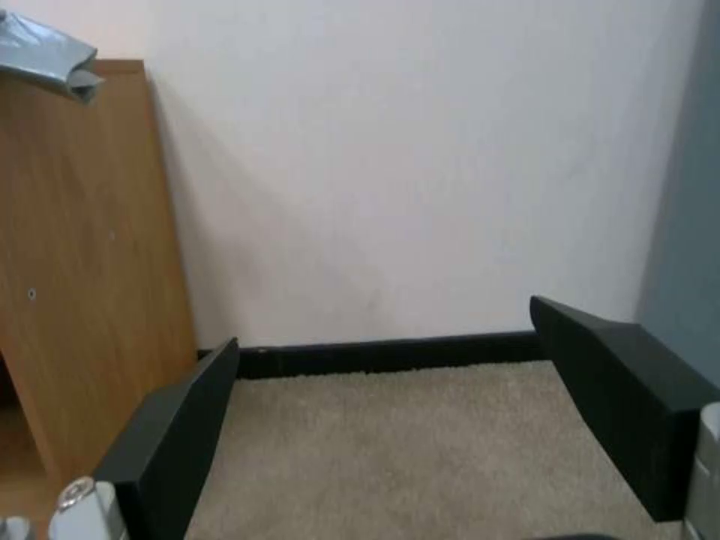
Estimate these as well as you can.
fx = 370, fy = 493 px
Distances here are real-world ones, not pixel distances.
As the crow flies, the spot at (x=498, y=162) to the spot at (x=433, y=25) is 19.1 cm.
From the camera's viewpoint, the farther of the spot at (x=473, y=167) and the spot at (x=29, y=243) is the spot at (x=473, y=167).
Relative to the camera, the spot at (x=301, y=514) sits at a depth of 49.6 cm.
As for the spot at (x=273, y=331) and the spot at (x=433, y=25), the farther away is the spot at (x=273, y=331).
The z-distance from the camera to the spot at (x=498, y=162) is 59.3 cm.
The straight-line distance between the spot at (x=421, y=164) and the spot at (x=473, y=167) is 8.5 cm.
